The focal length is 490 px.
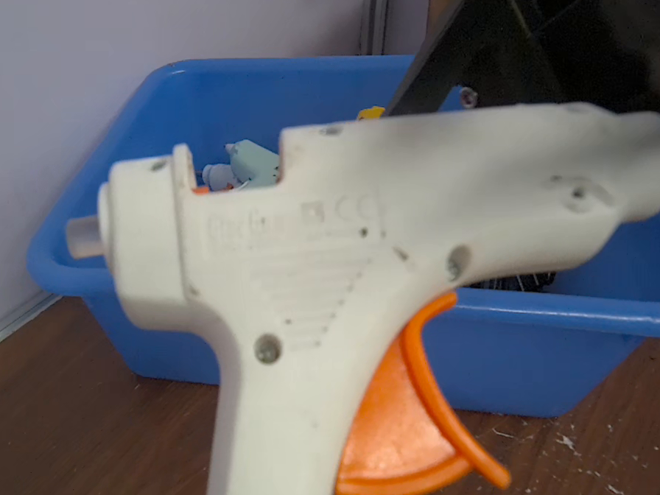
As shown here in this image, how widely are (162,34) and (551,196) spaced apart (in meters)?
0.46

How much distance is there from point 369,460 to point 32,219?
423mm

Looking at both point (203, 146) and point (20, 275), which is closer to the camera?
point (20, 275)

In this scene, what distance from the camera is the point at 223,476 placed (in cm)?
7.2

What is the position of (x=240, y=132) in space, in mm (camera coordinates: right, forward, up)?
(-99, 538, 112)

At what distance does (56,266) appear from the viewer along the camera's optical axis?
0.904 ft

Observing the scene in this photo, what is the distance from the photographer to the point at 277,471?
72mm

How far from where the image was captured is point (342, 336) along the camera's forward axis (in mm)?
83

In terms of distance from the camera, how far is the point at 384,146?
9.7cm

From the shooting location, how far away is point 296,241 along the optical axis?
88 millimetres

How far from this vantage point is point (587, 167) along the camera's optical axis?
102 mm

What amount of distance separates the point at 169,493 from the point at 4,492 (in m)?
0.12

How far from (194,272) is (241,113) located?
0.47 metres

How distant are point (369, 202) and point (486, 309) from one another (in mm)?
192

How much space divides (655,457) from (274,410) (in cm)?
36.4

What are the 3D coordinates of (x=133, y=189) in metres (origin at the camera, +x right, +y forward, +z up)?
(-0.036, 0.088, 0.010)

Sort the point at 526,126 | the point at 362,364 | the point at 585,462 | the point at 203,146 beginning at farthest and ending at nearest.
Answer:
the point at 203,146 > the point at 585,462 > the point at 526,126 > the point at 362,364

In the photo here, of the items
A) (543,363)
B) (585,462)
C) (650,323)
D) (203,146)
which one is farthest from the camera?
(203,146)

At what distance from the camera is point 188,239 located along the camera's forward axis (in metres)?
0.09

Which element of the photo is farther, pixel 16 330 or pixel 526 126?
pixel 16 330

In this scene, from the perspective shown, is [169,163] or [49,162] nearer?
[169,163]

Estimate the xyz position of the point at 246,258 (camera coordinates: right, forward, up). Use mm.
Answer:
(-15, 86, -2)

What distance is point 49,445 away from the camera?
1.062ft
